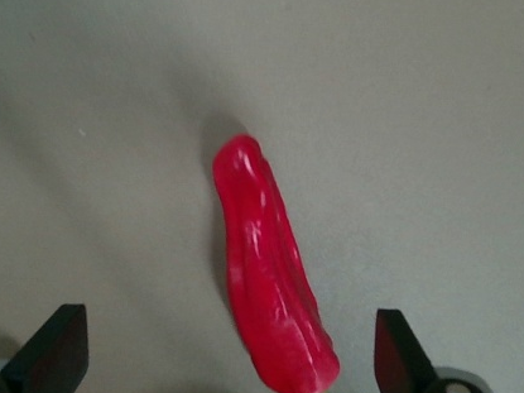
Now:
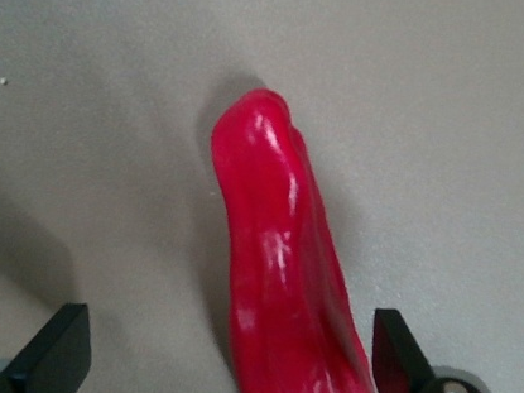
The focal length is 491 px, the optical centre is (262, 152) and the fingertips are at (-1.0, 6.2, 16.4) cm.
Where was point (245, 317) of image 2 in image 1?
[235, 272]
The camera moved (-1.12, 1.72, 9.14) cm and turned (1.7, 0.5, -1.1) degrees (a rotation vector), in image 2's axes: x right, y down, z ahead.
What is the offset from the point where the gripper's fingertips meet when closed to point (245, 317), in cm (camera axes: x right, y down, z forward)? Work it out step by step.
Same point in image 1: (235, 272)
Lens distortion: small
Corrected for the turn = (235, 272) rotated by (-1.7, -0.5, 1.1) degrees = (228, 287)
Disparity in y = 287 - 317 = -30 px
Pixels from centre = 287 - 152 = 135 px
Depth = (focal length × move down - pixels from centre × move ahead) / disparity = (491 × 1.72 - 135 × 9.14) / (-30) = (844.52 - 1233.9) / (-30) = -389.38 / (-30) = 13.0 cm
Right of the camera = (x - centre x) × depth / focal length = (245 - 262) × 13.0 / 491 = -0.5 cm
Down from the camera = (y - centre y) × depth / focal length = (317 - 152) × 13.0 / 491 = 4.4 cm
Offset = (right, down, depth) - fingertips = (-0.5, 4.4, 13.0) - (-1.0, 6.2, 16.4) = (0.5, -1.8, -3.4) cm
Is that point where the fingertips would close? no
